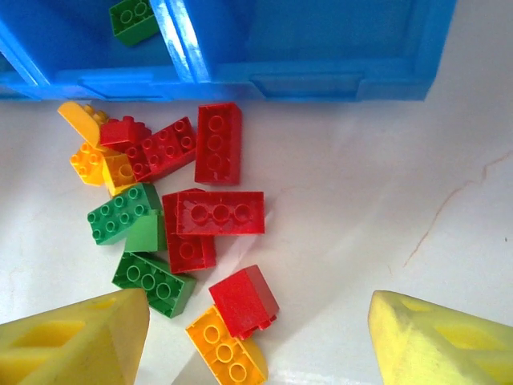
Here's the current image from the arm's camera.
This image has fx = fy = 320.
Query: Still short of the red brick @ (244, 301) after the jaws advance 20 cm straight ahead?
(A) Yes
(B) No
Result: (B) No
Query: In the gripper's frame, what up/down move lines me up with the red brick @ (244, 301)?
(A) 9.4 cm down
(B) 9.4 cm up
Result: (A) 9.4 cm down
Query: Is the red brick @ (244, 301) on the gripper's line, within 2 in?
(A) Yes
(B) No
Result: (B) No
